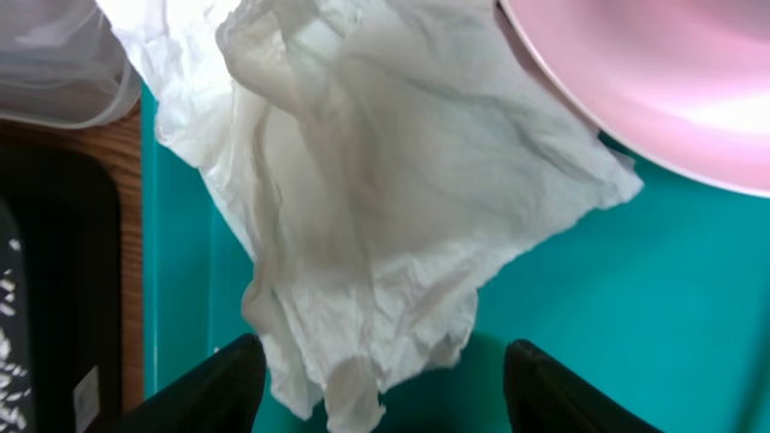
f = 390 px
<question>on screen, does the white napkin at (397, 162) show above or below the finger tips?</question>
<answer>above</answer>
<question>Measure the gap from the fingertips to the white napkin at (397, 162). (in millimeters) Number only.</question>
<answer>50</answer>
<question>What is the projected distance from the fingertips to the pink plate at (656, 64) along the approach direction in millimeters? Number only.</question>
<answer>35</answer>
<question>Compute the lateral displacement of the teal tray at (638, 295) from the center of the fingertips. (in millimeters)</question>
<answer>84 to the right</answer>
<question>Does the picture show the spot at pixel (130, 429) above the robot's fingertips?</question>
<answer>no</answer>
